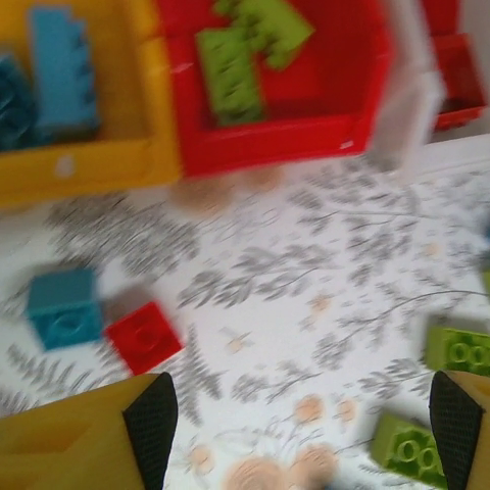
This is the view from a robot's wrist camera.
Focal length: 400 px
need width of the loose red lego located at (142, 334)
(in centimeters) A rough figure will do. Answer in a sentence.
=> The breadth of the loose red lego located at (142, 334) is about 3 centimeters.
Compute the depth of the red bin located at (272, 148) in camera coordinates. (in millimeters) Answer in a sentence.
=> Relative to the camera, the red bin located at (272, 148) sits at a depth of 234 millimeters.
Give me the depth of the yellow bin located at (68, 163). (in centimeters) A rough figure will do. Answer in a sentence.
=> In this image, the depth of the yellow bin located at (68, 163) is roughly 20 centimeters.
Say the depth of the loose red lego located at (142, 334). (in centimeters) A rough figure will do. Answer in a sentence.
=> Relative to the camera, the loose red lego located at (142, 334) sits at a depth of 22 centimeters.
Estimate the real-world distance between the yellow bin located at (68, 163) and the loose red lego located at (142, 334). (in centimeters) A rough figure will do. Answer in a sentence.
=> The estimated distance from the loose red lego located at (142, 334) to the yellow bin located at (68, 163) is 10 centimeters.
